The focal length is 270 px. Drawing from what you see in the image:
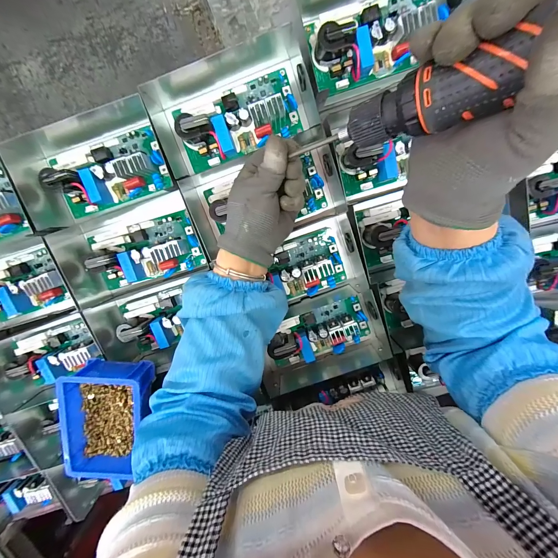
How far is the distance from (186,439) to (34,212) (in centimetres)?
38.0

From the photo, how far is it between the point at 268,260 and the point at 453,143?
203 millimetres

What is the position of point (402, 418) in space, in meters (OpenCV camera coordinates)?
(0.117, 0.132, 0.255)

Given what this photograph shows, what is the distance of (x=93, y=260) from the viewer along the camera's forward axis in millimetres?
355

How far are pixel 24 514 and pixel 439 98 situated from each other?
0.899 m

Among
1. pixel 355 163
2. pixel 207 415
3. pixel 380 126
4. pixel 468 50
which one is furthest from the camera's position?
pixel 355 163

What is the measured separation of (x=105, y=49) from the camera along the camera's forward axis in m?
0.363

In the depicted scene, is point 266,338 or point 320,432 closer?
point 320,432

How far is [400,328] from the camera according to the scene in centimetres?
41.6

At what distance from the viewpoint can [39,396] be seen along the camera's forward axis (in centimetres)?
44.4

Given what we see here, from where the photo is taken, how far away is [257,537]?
7.07 inches

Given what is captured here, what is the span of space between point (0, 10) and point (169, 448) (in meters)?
0.589

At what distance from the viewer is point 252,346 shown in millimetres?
318

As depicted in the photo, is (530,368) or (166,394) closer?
(530,368)

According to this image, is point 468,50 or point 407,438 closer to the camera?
point 468,50

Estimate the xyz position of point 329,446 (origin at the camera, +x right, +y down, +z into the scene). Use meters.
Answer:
(0.044, 0.146, 0.235)

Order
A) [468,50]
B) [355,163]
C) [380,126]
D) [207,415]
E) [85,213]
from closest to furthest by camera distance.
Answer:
1. [468,50]
2. [380,126]
3. [207,415]
4. [355,163]
5. [85,213]

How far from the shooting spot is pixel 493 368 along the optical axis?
24.3 cm

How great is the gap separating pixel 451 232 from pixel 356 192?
0.611 ft

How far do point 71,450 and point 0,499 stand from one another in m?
0.277

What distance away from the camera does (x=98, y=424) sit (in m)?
0.370

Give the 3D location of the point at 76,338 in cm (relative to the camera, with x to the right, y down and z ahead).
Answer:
(-31.4, 9.2, 41.8)

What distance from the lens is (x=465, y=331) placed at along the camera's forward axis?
0.260 metres
